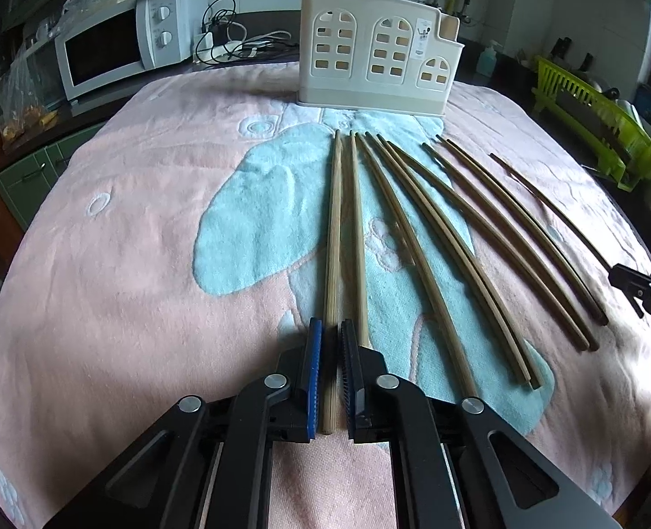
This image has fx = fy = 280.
Input: How far does the camera sit from the cream utensil holder at pixel (376, 73) in cm? Digits only.
Output: 25.1
Input: Find the distance between the spot at pixel (279, 452) and the camera. Use cm. Digits only.
Output: 9.4
Input: Estimate how far from the lens the spot at pixel (483, 281) is. Use cm. Digits only.
Output: 14.8
Input: Give the 3D distance separating the spot at pixel (483, 281) and the spot at pixel (279, 452). Use cm. Digits only.
Output: 14.3
Input: What's the distance from my viewpoint to the spot at pixel (458, 417) in cm? Digits only.
Output: 6.3
Input: Depth of the spot at pixel (409, 181) from the viewer in cm? Digits only.
Output: 19.5
Input: Which one is closer to the lens, the spot at pixel (152, 60) or the spot at pixel (523, 128), in this image?
Output: spot at pixel (523, 128)
Input: please estimate depth for the spot at pixel (282, 474)
Use cm. Digits only.
Output: 8.8
